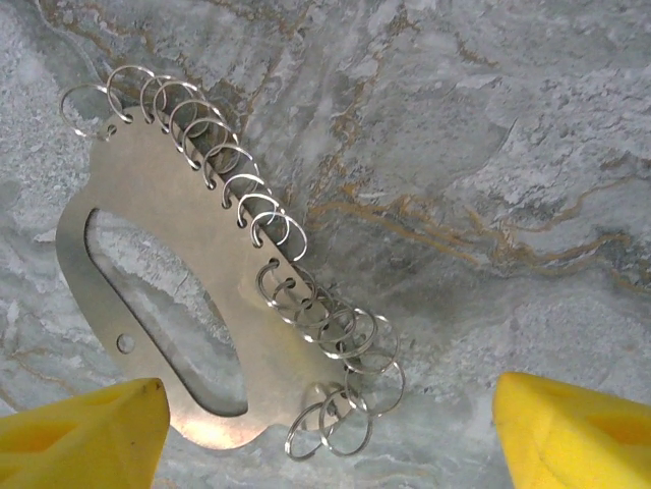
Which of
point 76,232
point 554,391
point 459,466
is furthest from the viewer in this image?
point 76,232

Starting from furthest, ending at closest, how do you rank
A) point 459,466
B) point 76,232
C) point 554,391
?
point 76,232 → point 459,466 → point 554,391

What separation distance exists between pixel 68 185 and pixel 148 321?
6.8 cm

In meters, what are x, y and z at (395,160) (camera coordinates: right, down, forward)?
(0.026, -0.032, 0.153)

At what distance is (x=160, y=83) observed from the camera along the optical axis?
0.17 m

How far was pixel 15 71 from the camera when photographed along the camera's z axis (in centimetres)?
17.4

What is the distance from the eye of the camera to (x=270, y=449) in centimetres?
15.4

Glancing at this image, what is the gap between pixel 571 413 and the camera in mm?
70

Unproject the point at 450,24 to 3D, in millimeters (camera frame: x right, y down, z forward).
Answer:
(47, -85, 152)

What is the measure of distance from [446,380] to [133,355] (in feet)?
0.41

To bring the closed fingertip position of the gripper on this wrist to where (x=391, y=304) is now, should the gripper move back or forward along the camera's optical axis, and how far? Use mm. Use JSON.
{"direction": "forward", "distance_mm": 57}

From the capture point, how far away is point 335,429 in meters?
0.15

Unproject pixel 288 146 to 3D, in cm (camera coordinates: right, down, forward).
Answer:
(-1.5, -3.9, 15.8)

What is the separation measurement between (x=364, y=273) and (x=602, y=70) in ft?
0.38

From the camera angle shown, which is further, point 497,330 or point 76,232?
point 76,232

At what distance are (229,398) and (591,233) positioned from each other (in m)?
0.15

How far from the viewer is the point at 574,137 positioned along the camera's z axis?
5.71 inches

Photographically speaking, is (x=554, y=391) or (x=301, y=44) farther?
(x=301, y=44)

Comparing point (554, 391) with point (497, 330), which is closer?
point (554, 391)

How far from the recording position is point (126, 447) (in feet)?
0.25

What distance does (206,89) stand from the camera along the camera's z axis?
16.3cm

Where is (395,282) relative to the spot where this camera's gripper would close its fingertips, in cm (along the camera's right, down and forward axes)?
(2.5, -2.1, 5.8)

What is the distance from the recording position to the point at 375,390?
15.0 cm

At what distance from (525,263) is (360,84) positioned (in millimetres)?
92

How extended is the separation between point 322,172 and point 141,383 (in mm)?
99

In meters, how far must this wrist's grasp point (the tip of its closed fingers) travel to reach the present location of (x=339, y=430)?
0.07

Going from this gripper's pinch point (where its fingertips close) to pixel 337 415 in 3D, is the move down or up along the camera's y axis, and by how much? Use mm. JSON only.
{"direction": "down", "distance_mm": 30}
